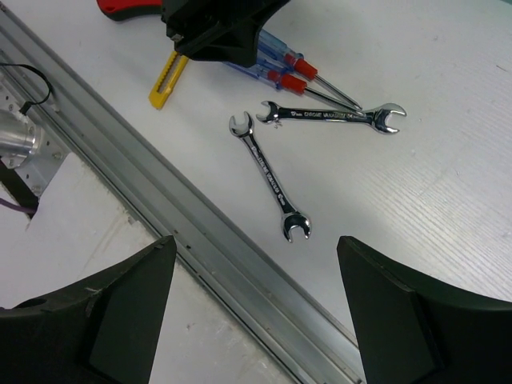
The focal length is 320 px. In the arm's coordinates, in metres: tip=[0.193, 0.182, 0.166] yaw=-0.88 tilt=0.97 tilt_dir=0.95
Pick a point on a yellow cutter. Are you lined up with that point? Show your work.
Yellow cutter: pixel (177, 63)
Going straight down, the gripper lands at: (319, 230)
Offset right in the image ≈ -0.166 m
Offset up in the image ≈ 0.202 m
Image right, in the arm's axes = (cos(yaw), sin(yaw)) = (cos(-0.88), sin(-0.88)) = (0.637, -0.771)
Image up, in the arm's axes = (-sin(yaw), cos(yaw)) = (0.771, 0.637)
Move = offset right * image right + offset up * image up = -0.166 * (0.637, -0.771) + 0.202 * (0.771, 0.637) = (0.050, 0.257) m
Target = tip + move = (0.193, 0.182) + (0.050, 0.257) = (0.243, 0.439) m
Length of the move = sqrt(0.050^2 + 0.257^2) = 0.262 m
Lined up (within 0.02 m)? 0.262 >= 0.02, so no
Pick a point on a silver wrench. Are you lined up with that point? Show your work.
Silver wrench: pixel (292, 219)
Going straight down, the gripper lands at: (319, 230)
Offset right in the image ≈ -0.027 m
Offset up in the image ≈ 0.011 m
Image right, in the arm's axes = (cos(yaw), sin(yaw)) = (cos(-0.88), sin(-0.88)) = (0.637, -0.771)
Image up, in the arm's axes = (-sin(yaw), cos(yaw)) = (0.771, 0.637)
Move = offset right * image right + offset up * image up = -0.027 * (0.637, -0.771) + 0.011 * (0.771, 0.637) = (-0.009, 0.028) m
Target = tip + move = (0.193, 0.182) + (-0.009, 0.028) = (0.184, 0.210) m
Length of the move = sqrt((-0.009)^2 + 0.028^2) = 0.029 m
Lined up (within 0.02 m)? 0.029 >= 0.02, so no
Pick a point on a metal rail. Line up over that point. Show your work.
Metal rail: pixel (306, 342)
Going straight down, the gripper lands at: (319, 230)
Offset right in the image ≈ -0.019 m
Offset up in the image ≈ -0.117 m
Image right, in the arm's axes = (cos(yaw), sin(yaw)) = (cos(-0.88), sin(-0.88)) = (0.637, -0.771)
Image up, in the arm's axes = (-sin(yaw), cos(yaw)) = (0.771, 0.637)
Move = offset right * image right + offset up * image up = -0.019 * (0.637, -0.771) + (-0.117) * (0.771, 0.637) = (-0.102, -0.060) m
Target = tip + move = (0.193, 0.182) + (-0.102, -0.060) = (0.091, 0.122) m
Length of the move = sqrt((-0.102)^2 + (-0.060)^2) = 0.118 m
Lined up before the move (within 0.02 m)? 0.118 >= 0.02, so no
